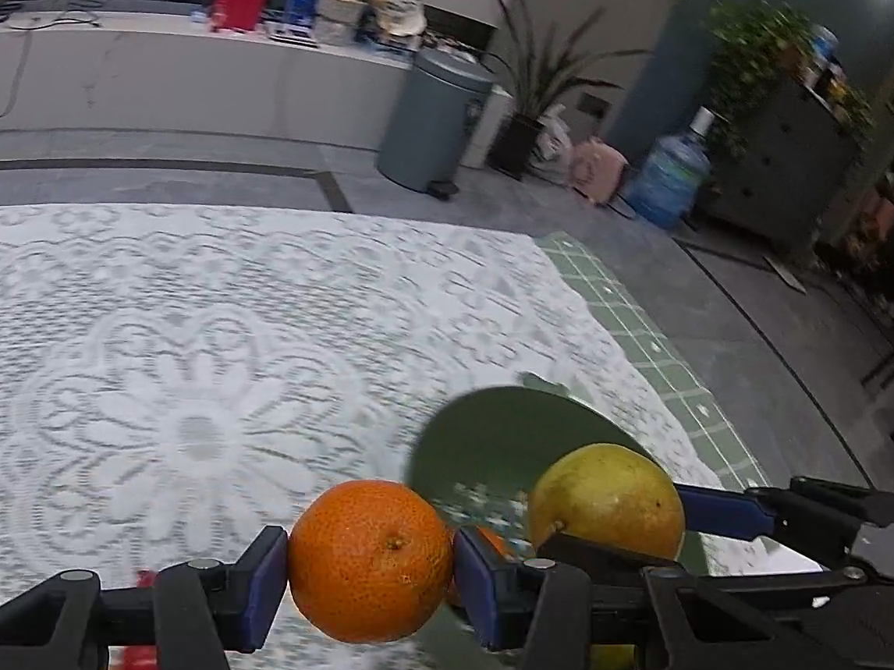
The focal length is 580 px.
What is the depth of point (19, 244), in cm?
41.5
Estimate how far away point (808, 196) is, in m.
2.553
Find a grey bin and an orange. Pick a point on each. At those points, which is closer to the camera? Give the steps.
Grey bin: pixel (445, 93), depth ~ 144.6 cm
Orange: pixel (367, 551), depth ~ 13.8 cm
Comparison: 13.8 < 144.6
Closer: orange
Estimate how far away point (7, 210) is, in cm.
43.9
